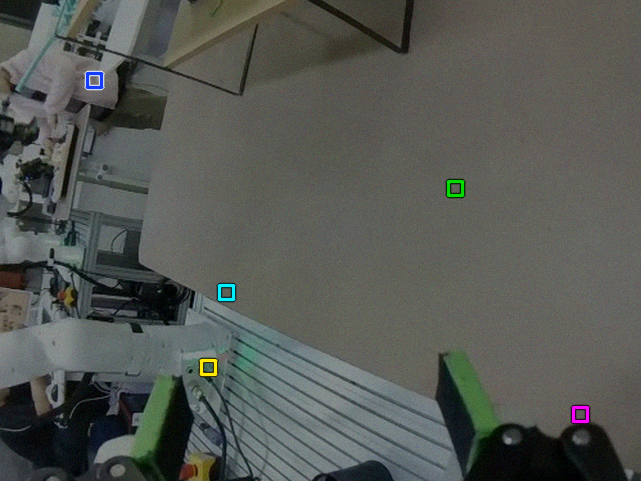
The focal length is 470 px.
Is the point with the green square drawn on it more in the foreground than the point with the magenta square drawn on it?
no
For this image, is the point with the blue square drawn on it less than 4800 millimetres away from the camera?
yes
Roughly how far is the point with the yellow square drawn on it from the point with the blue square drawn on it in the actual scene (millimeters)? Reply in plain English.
The real-world distance between the point with the yellow square drawn on it and the point with the blue square drawn on it is approximately 1684 millimetres.
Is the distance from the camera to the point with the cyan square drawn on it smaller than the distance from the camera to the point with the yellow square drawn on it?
yes
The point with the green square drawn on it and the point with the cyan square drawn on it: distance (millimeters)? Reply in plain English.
The distance of the point with the green square drawn on it from the point with the cyan square drawn on it is about 457 millimetres.
